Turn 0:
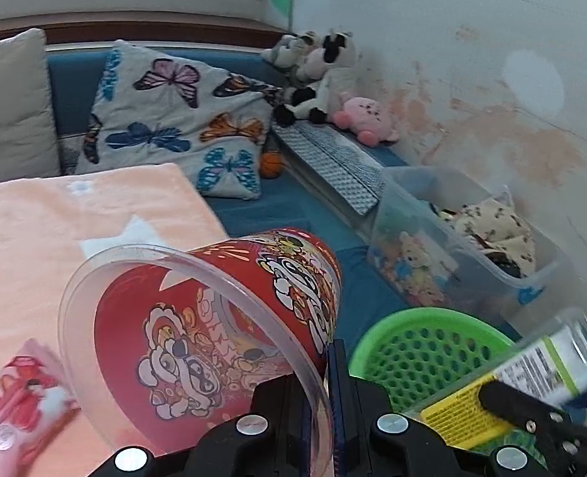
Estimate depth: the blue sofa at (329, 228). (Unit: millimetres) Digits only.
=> 1104
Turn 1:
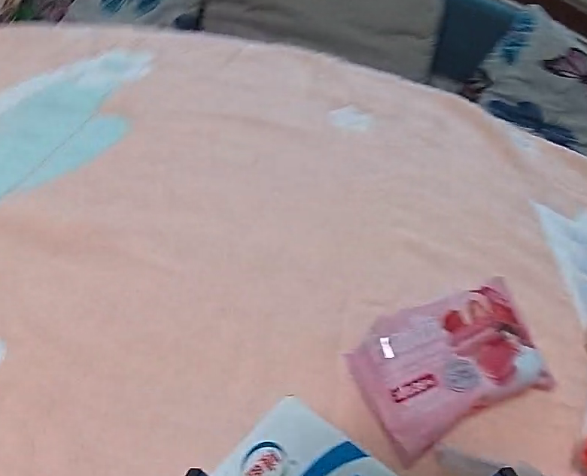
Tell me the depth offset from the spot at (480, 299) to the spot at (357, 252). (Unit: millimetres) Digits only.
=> 51
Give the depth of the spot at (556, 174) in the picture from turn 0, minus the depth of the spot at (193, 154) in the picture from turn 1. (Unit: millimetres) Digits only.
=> 431
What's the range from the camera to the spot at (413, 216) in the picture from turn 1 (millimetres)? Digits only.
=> 335
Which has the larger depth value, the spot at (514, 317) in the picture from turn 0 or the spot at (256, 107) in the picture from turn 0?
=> spot at (256, 107) in the picture from turn 0
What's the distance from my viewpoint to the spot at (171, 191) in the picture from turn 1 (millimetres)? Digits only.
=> 314
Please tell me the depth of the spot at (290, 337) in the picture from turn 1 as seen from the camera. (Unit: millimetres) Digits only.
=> 242
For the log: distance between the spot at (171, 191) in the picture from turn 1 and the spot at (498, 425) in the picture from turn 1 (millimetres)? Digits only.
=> 256
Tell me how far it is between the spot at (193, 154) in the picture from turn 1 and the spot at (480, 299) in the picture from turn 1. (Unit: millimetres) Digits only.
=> 230
